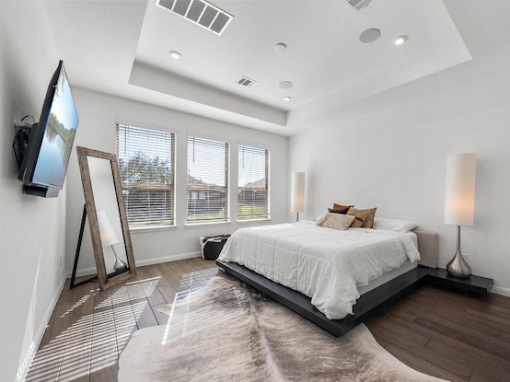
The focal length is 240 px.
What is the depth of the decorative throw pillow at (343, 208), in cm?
428.1
